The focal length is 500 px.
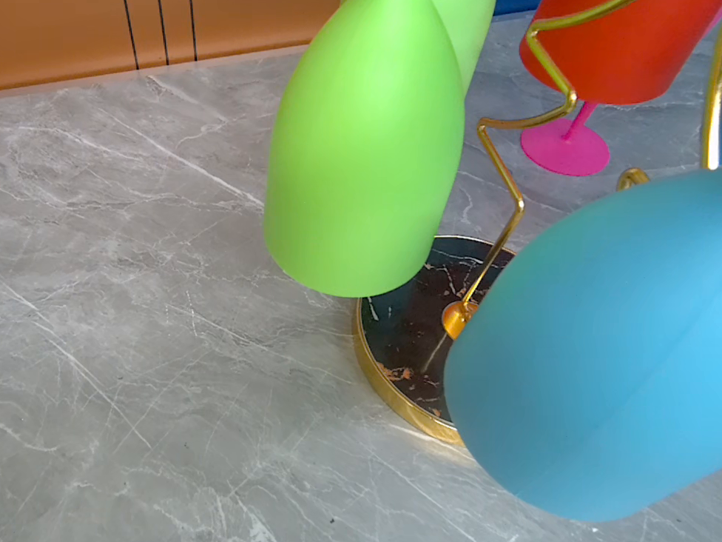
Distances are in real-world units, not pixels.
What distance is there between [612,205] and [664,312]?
0.108 ft

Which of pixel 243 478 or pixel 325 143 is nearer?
pixel 325 143

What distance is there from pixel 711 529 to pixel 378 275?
0.894 feet

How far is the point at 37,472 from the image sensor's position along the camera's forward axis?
11.12 inches

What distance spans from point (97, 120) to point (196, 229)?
0.613ft

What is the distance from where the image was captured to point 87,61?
0.54m

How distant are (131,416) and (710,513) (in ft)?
1.20

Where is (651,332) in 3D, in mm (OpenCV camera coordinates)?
(67, 15, 150)

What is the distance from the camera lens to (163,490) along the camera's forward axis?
29.7 centimetres

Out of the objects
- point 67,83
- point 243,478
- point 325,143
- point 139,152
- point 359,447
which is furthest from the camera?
point 67,83

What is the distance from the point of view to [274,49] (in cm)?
63.0

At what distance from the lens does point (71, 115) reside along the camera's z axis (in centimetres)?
48.1

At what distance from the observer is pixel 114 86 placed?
20.42 inches

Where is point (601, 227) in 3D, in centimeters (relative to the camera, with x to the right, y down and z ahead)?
(6.2, -1.0, 16.4)

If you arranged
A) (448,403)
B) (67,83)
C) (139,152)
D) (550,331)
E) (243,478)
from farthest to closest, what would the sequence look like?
(67,83) → (139,152) → (243,478) → (448,403) → (550,331)

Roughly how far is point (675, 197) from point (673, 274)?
1.9 centimetres

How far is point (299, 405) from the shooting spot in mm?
351

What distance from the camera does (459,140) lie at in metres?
0.22

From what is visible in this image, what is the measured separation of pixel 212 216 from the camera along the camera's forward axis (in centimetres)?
43.5

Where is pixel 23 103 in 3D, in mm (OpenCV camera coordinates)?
(-372, -179, 483)

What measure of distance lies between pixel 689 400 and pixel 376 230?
10.4cm

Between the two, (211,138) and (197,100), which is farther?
(197,100)

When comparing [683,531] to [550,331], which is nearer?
[550,331]
